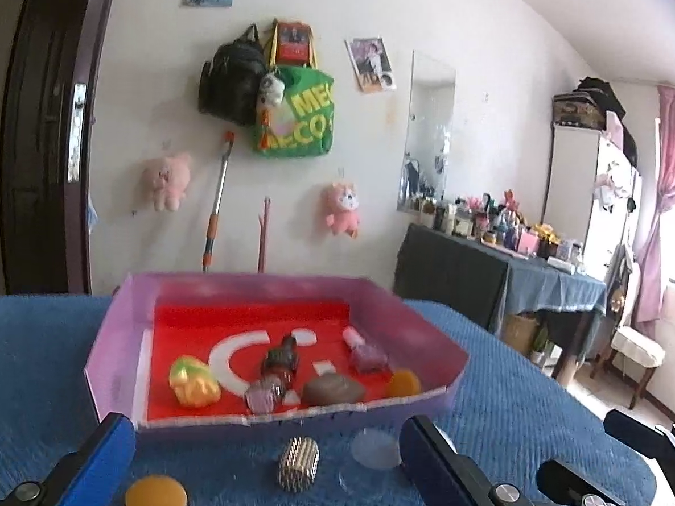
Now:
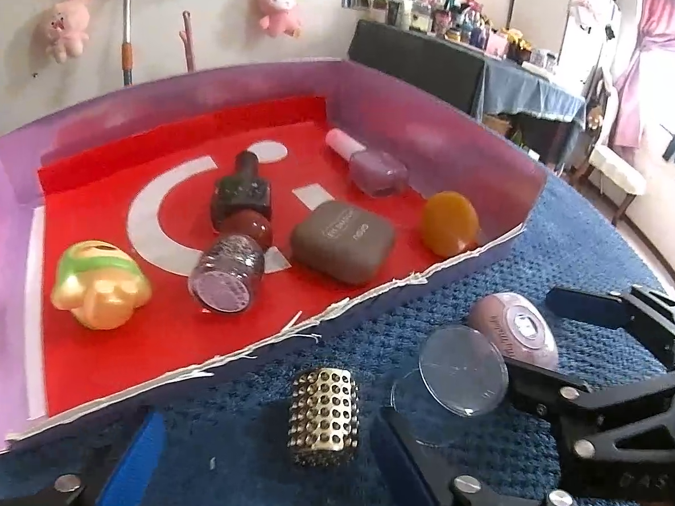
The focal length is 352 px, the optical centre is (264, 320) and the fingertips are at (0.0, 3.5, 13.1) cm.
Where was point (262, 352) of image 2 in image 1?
[274, 425]
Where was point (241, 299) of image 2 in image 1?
[268, 407]
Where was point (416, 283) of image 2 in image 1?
[360, 411]
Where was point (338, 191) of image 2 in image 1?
[341, 368]
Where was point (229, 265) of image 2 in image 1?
[266, 388]
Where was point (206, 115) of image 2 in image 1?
[268, 304]
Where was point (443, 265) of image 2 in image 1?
[381, 404]
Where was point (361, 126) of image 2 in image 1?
[372, 327]
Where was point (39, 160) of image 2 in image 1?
[155, 300]
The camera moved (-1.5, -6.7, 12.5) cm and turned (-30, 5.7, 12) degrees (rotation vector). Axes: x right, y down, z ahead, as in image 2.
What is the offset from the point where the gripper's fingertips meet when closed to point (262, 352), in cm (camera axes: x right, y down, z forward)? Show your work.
Same point in image 1: (274, 425)
Lens distortion: small
With the camera's turn undone = (274, 425) rotated by (30, -5.7, -12) degrees = (240, 237)
Shift in y = 237 - 352 = -115 px
Pixels from centre = 237 - 320 = -83 px
Depth = (focal length * move down - pixels from centre * move ahead) / shift = (352 * (-6.7) - (-83) * 12.5) / (-115) = (-2358.4 - (-1037.5)) / (-115) = -1320.9 / (-115) = 11.5 cm
Right of the camera = (x - centre x) * depth / focal length = (262 - 264) * 11.5 / 352 = -0.1 cm
Down from the camera = (y - centre y) * depth / focal length = (352 - 320) * 11.5 / 352 = 1.0 cm
Offset = (right, down, depth) - fingertips = (-0.1, 1.0, 11.5) - (0.0, 3.5, 13.1) = (-0.1, -2.5, -1.6) cm
If I closed now, would that point be between the fingertips? no
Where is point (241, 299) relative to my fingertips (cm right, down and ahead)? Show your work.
Same point in image 1: (268, 407)
Lens distortion: small
With the camera's turn undone = (268, 407) rotated by (30, -5.7, -12) degrees = (231, 221)
Shift in y = 221 - 299 = -78 px
Pixels from centre = 221 - 320 = -99 px
Depth = (focal length * move down - pixels from centre * move ahead) / shift = (352 * (-6.7) - (-99) * 12.5) / (-78) = (-2358.4 - (-1237.5)) / (-78) = -1120.9 / (-78) = 14.4 cm
Right of the camera = (x - centre x) * depth / focal length = (241 - 264) * 14.4 / 352 = -0.9 cm
Down from the camera = (y - centre y) * depth / focal length = (299 - 320) * 14.4 / 352 = -0.9 cm
Offset = (right, down, depth) - fingertips = (-0.9, -0.9, 14.4) - (0.0, 3.5, 13.1) = (-0.9, -4.4, 1.3) cm
If I closed now, would that point be between the fingertips? no
